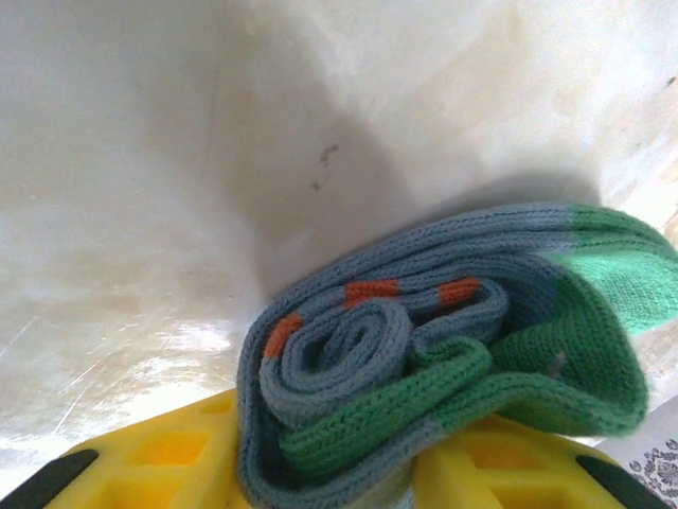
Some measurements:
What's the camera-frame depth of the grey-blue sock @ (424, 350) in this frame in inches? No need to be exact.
3 inches

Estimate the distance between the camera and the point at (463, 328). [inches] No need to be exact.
3 inches

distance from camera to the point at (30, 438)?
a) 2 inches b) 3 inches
b)

